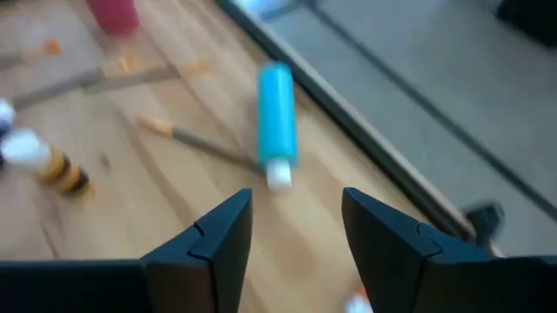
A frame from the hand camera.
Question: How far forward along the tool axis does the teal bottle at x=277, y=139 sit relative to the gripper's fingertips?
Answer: 0.216 metres along the approach axis.

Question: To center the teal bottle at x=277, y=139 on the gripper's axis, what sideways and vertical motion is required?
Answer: Move the gripper 0.011 metres to the left and 0.043 metres down.

